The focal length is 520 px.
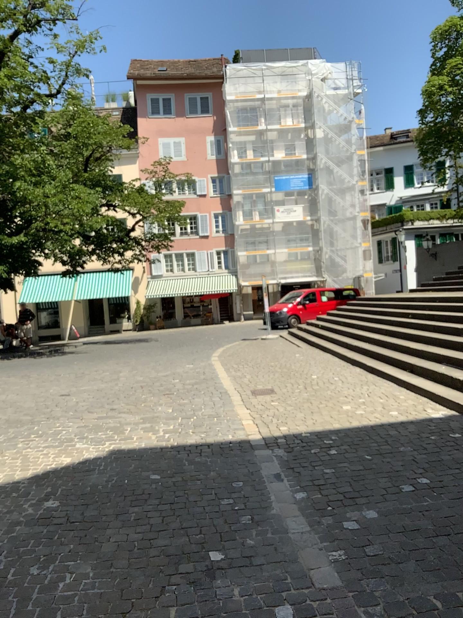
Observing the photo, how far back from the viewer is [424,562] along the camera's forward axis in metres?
2.71

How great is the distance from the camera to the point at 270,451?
4.76 meters

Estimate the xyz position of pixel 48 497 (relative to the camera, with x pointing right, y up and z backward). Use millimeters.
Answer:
(-1384, -1427, -3898)

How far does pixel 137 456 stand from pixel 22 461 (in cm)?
106

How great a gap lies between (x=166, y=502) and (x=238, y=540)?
0.81 metres

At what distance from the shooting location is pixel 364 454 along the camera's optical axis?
4.48 m

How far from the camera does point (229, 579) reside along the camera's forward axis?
2.70 m

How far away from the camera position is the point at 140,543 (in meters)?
3.16

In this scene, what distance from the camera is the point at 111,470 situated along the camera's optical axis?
4449 mm

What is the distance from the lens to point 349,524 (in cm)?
322

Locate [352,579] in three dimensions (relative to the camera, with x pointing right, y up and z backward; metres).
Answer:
(0.60, -1.37, -2.62)

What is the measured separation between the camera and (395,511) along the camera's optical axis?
333 cm

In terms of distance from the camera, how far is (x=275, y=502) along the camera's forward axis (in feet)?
11.9

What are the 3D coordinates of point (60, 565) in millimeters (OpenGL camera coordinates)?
(-974, -1456, -2934)
